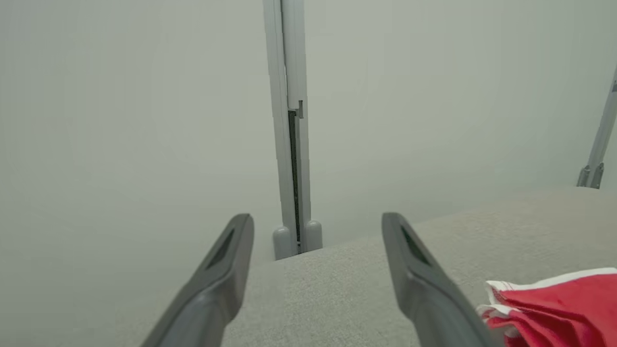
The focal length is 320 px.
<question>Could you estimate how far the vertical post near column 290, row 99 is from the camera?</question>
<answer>632 mm</answer>
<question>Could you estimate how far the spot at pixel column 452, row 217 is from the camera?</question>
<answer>466 mm</answer>
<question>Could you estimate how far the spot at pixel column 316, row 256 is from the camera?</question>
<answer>390 mm</answer>
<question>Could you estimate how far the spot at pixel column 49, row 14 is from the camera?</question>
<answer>469 mm</answer>
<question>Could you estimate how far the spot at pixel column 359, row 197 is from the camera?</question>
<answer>753 mm</answer>
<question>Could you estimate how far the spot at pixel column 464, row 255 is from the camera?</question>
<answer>350 mm</answer>
